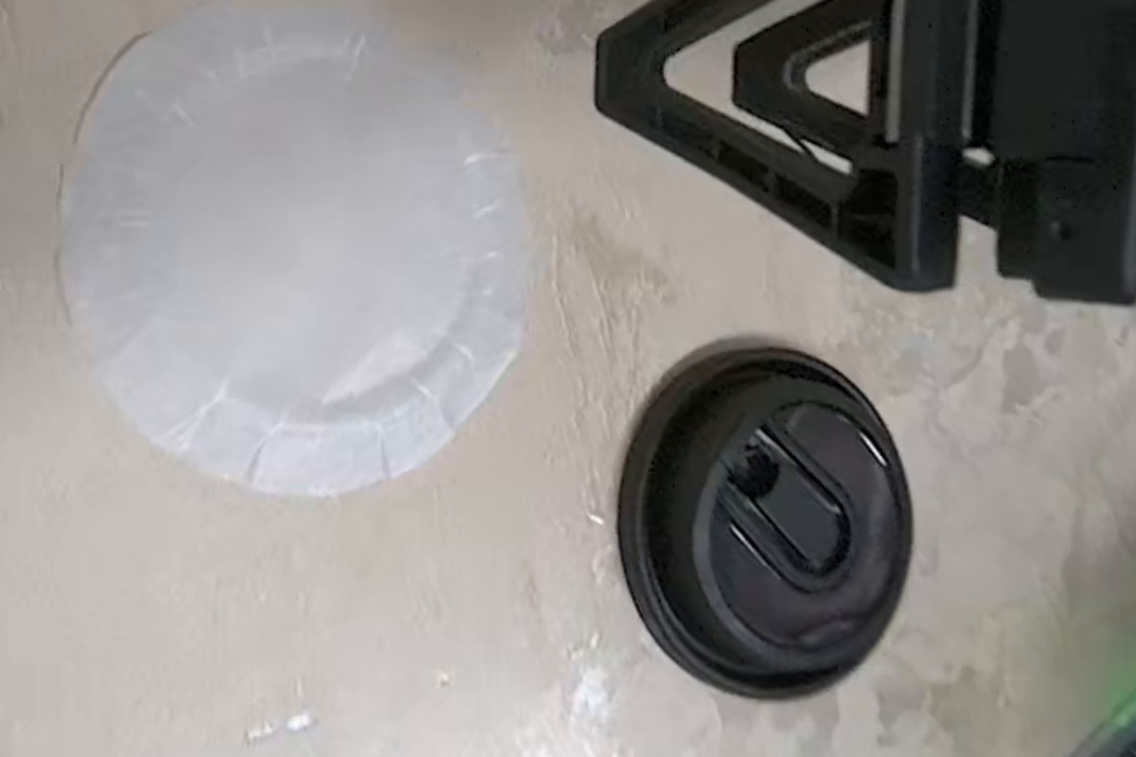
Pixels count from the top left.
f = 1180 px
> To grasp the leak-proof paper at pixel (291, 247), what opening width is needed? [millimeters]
Around 115 millimeters, I'd say.
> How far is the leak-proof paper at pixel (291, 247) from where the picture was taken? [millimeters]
The depth is 290 millimeters.
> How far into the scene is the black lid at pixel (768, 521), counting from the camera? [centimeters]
It's about 31.4 centimeters away.
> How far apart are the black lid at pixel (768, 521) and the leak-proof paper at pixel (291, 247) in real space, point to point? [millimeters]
The distance is about 141 millimeters.
